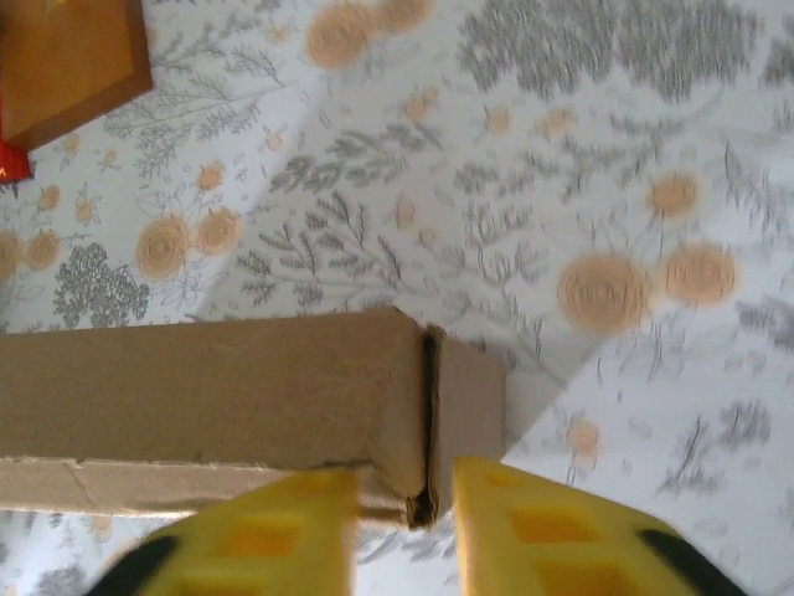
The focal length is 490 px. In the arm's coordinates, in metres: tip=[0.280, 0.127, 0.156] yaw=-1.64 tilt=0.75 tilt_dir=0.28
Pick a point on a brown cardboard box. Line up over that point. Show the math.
Brown cardboard box: at (169, 419)
Spot straight below the gripper: (406, 482)
Error right in the picture ≈ -0.052 m
Error up in the picture ≈ 0.012 m
Picture right, in the arm's axes = (cos(yaw), sin(yaw)) = (cos(-1.64), sin(-1.64)) = (-0.069, -0.998)
Picture up, in the arm's axes = (-sin(yaw), cos(yaw)) = (0.998, -0.069)
Move = error right · picture right + error up · picture up = -0.052 · (-0.069, -0.998) + 0.012 · (0.998, -0.069) = (0.016, 0.051) m
Goal = tip + move = (0.280, 0.127) + (0.016, 0.051) = (0.296, 0.178) m
Length of the move = √(0.016² + 0.051²) = 0.053 m
Already lined up (within 0.02 m)? 0.053 ≥ 0.02, so no
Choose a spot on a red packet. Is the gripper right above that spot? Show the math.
Red packet: at (15, 167)
Spot straight below the gripper: (406, 482)
Error right in the picture ≈ -0.337 m
Error up in the picture ≈ 0.198 m
Picture right, in the arm's axes = (cos(yaw), sin(yaw)) = (cos(-1.64), sin(-1.64)) = (-0.069, -0.998)
Picture up, in the arm's axes = (-sin(yaw), cos(yaw)) = (0.998, -0.069)
Move = error right · picture right + error up · picture up = -0.337 · (-0.069, -0.998) + 0.198 · (0.998, -0.069) = (0.221, 0.323) m
Goal = tip + move = (0.280, 0.127) + (0.221, 0.323) = (0.501, 0.450) m
Length of the move = √(0.221² + 0.323²) = 0.391 m
Lined up (within 0.02 m)? 0.391 ≥ 0.02, so no
